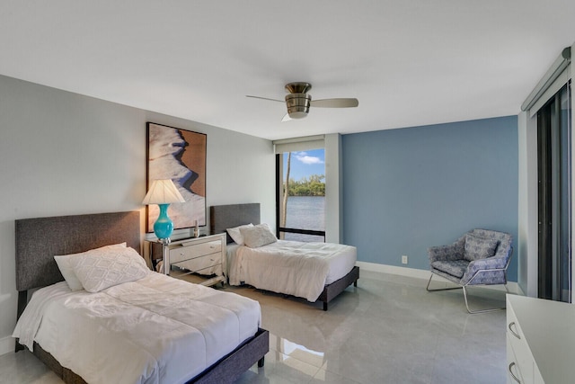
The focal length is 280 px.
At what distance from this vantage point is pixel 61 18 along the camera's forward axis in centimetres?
160

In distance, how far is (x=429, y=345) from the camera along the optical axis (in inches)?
99.9

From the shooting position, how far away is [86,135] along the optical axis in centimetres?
291

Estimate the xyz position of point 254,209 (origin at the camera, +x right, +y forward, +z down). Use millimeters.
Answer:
(-591, 5035, 324)

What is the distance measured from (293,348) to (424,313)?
167 centimetres

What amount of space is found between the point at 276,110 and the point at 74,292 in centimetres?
272

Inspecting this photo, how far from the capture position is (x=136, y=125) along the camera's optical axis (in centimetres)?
335

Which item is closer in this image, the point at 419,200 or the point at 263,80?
the point at 263,80

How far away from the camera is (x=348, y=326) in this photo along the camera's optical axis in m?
2.90

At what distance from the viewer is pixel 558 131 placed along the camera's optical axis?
2.68 m

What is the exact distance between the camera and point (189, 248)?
3498 millimetres

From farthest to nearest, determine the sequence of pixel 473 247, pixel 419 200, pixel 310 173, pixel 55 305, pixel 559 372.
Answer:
pixel 310 173 > pixel 419 200 > pixel 473 247 > pixel 55 305 > pixel 559 372

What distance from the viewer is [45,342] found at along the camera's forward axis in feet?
6.86

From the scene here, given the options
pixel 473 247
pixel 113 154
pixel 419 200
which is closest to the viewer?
pixel 113 154

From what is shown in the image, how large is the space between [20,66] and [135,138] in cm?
123

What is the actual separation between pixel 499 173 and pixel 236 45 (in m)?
3.90

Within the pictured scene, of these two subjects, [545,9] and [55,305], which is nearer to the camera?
[545,9]

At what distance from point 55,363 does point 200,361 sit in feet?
4.03

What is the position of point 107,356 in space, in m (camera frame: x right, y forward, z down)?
(-1.04, 1.62, 0.95)

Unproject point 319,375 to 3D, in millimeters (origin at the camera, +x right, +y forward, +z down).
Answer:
(244, 2133, 1399)

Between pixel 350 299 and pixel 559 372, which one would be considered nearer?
pixel 559 372

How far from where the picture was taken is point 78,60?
6.98ft

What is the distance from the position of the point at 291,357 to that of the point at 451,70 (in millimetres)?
2777
